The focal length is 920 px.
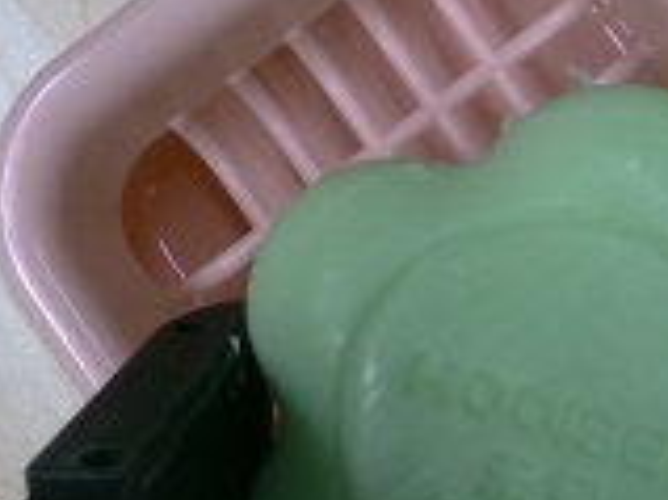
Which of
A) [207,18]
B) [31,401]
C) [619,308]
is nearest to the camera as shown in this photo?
[619,308]

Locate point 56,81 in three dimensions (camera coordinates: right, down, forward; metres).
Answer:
(-0.030, -0.018, 0.107)

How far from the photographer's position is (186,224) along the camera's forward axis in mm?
123

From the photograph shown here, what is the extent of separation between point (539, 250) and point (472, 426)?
0.046 ft

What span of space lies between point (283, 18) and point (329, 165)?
21 millimetres

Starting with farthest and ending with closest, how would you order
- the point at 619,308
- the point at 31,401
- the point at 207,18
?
1. the point at 31,401
2. the point at 207,18
3. the point at 619,308

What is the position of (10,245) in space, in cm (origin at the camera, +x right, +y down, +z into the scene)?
(-3.5, 0.0, 10.8)

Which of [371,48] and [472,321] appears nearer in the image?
[472,321]

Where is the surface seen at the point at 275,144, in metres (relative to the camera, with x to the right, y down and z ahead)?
(-0.007, -0.013, 0.119)

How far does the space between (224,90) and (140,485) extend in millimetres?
61

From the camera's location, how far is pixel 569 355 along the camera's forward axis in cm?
6.4

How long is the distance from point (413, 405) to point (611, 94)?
0.095ft

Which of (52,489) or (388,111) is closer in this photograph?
(52,489)

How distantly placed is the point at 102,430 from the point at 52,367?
76 millimetres

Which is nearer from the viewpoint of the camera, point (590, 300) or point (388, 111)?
point (590, 300)

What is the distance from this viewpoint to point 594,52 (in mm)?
114

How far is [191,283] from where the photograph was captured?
12.0 centimetres

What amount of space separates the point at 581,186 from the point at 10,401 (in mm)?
107

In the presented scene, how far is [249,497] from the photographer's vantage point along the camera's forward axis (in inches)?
3.18

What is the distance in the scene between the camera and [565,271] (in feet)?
0.213

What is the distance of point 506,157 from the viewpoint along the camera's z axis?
71mm

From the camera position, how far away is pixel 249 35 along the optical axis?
4.25 inches

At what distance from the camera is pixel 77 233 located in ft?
0.356
